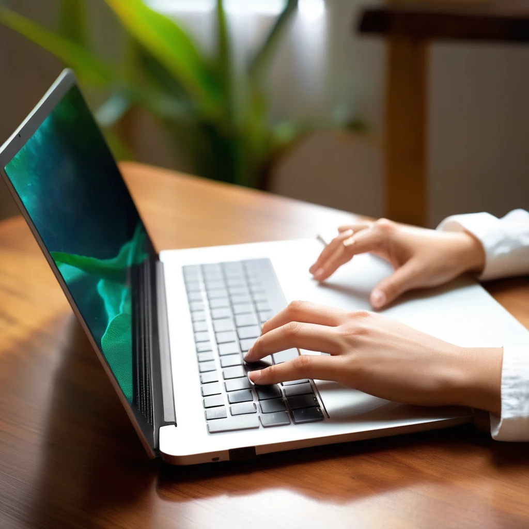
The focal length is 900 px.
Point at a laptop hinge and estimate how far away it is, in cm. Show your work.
Position in the image: (164, 351)
Edges: (157, 262), (169, 423)
Span in the image = √((169 - 157)² + (423 - 262)²) = 161 px
Physical span ≈ 15.2 cm
Distance from the camera = focal length · physical span / span in the image = 900 · 15.2 / 161 = 85.0 cm
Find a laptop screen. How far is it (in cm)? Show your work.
Position in the image: (87, 225)
Edges: (55, 106), (134, 402)
Span in the image = √((134 - 55)² + (402 - 106)²) = 306 px
Physical span ≈ 27.8 cm
Distance from the camera = focal length · physical span / span in the image = 900 · 27.8 / 306 = 81.8 cm
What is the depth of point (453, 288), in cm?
94.3
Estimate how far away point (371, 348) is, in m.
0.772
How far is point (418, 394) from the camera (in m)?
0.751
